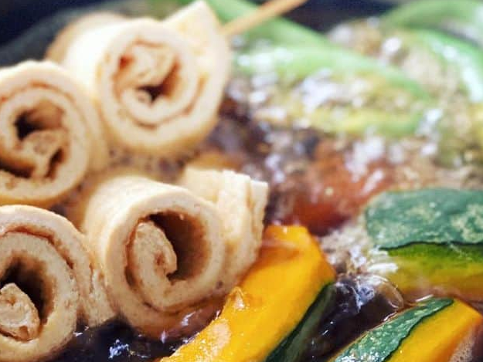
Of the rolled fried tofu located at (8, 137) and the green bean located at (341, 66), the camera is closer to the rolled fried tofu.
